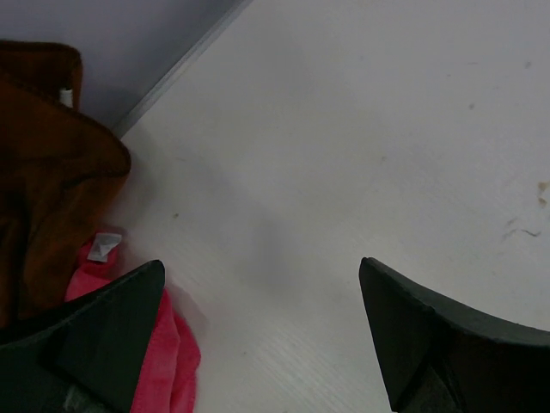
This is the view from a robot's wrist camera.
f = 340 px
Q1. What's the camera's distance to the rust-brown towel at (51, 173)?
A1. Around 24.7 centimeters.

Q2. What's the range from the camera to the spot at (143, 163)?
A2. Around 29.2 centimeters.

Q3. If I'm looking through this camera, how far away is the pink towel at (168, 361)?
A3. Around 24.0 centimeters.

